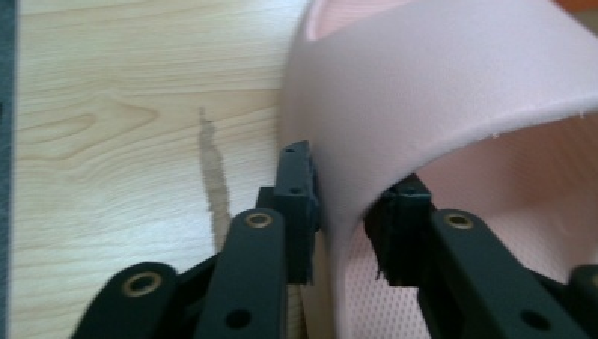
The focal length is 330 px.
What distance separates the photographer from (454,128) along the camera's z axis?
73 millimetres

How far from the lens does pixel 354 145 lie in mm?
86

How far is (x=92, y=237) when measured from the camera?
0.123m

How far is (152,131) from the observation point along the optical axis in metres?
0.142

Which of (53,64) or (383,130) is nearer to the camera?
(383,130)

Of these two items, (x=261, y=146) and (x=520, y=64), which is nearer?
(x=520, y=64)

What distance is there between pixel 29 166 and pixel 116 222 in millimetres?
41

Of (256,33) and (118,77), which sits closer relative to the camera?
(118,77)

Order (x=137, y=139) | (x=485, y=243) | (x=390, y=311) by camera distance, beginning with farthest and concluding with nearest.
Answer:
(x=137, y=139) > (x=390, y=311) > (x=485, y=243)

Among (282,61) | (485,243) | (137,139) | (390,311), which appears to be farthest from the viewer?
(282,61)

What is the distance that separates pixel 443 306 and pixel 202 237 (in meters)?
0.092

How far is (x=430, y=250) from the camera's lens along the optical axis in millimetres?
73

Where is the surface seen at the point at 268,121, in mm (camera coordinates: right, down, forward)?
(-14, -22, 153)

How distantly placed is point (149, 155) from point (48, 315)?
0.065 metres

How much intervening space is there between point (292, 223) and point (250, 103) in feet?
0.298

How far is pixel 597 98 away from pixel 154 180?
0.141 m

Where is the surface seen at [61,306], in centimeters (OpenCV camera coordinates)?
(-8.2, 4.7, 11.4)

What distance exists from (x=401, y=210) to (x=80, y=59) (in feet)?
0.508

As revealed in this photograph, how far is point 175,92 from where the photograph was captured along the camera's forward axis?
150 millimetres

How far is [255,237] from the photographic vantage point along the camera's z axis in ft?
0.218

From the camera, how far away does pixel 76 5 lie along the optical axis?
159 millimetres

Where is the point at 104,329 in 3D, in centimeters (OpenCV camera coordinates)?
(-3.0, 2.4, 5.0)

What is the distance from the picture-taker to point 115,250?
0.123m
